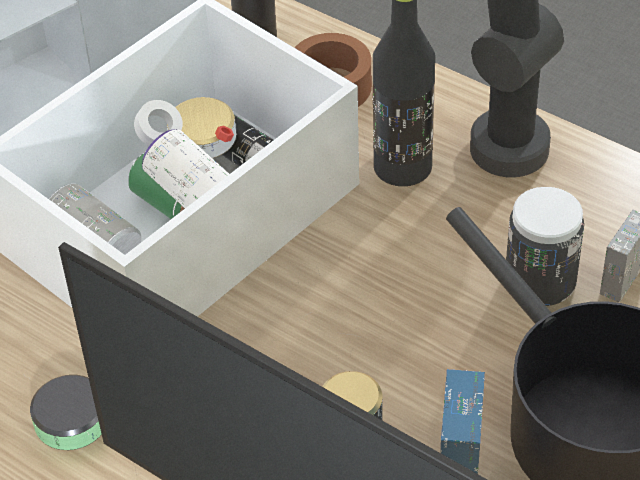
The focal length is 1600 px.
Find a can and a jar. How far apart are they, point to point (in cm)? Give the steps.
Can: pixel (181, 167), depth ≈ 190.1 cm
Jar: pixel (546, 242), depth ≈ 182.0 cm
Gap in the image plane ≈ 43.0 cm
Depth gap = 190.1 − 182.0 = 8.1 cm
Straight-line distance = √(gap in the image plane² + depth gap²) = √(43.0² + 8.1²) = 43.8 cm
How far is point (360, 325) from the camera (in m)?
1.896
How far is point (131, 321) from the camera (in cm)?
146.7
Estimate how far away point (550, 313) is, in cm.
175.2
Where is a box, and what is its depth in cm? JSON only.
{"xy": [622, 259], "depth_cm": 185.1}
